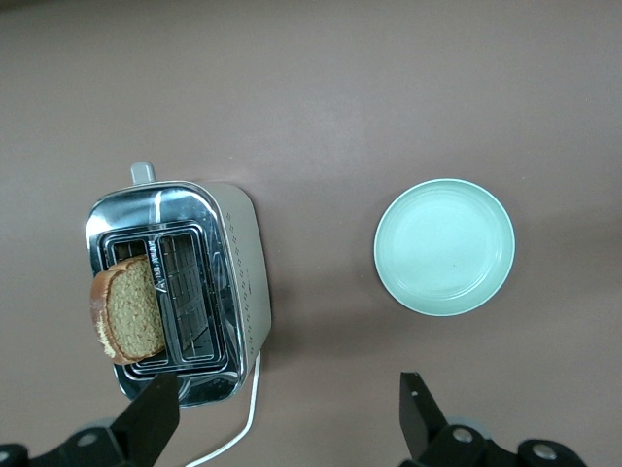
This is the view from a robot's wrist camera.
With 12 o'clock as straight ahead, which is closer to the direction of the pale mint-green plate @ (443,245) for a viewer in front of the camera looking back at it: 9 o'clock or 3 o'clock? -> 9 o'clock
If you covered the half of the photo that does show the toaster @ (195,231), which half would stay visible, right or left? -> right
